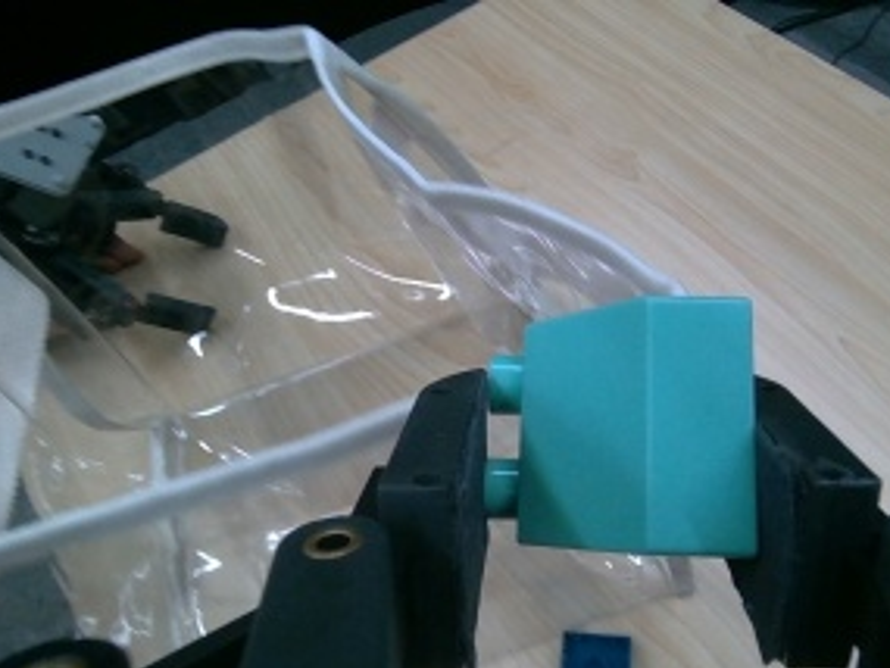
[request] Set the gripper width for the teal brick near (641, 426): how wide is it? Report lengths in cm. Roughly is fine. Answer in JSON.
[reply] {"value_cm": 3}
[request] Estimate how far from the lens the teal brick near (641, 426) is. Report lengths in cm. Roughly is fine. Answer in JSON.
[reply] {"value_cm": 9}
